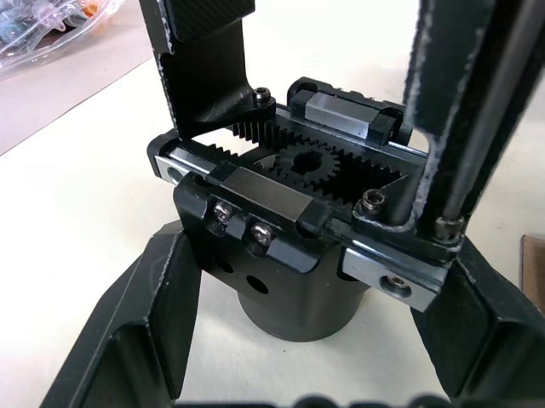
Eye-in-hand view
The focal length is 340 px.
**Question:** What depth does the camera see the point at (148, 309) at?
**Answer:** 6.2cm

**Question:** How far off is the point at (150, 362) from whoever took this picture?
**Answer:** 6.4cm

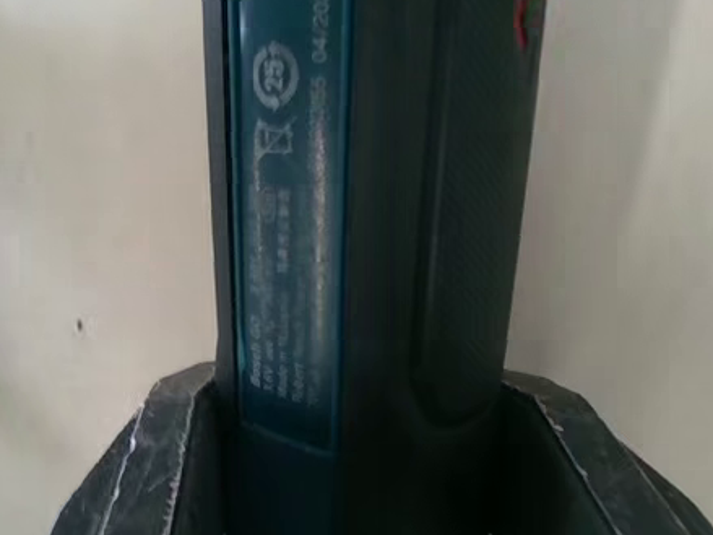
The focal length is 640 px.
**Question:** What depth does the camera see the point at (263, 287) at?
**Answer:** 6.7cm

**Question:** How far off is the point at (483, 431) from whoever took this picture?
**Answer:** 7.5cm

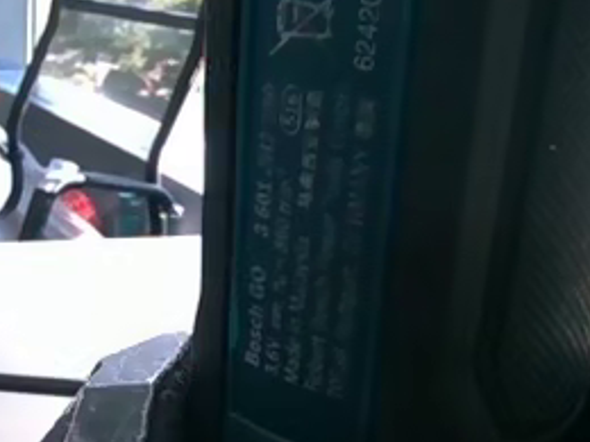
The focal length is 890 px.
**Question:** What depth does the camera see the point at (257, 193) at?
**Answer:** 6.5cm

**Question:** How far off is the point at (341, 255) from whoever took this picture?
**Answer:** 6.3cm

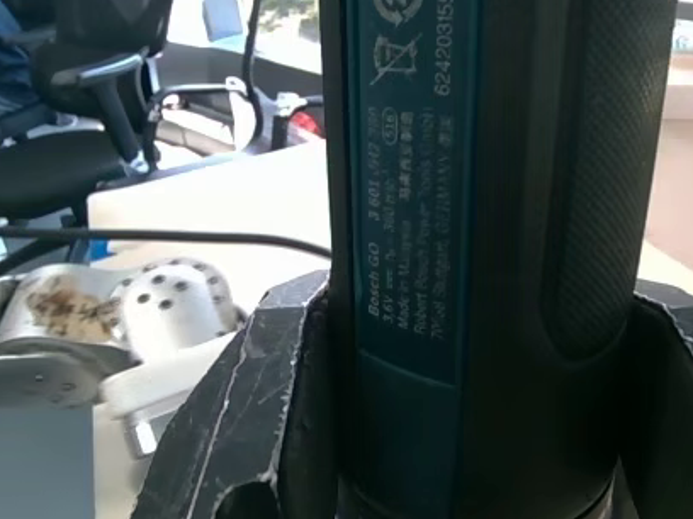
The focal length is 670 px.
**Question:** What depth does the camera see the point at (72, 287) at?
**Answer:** 32.6cm

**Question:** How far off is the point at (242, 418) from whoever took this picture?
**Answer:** 6.3cm

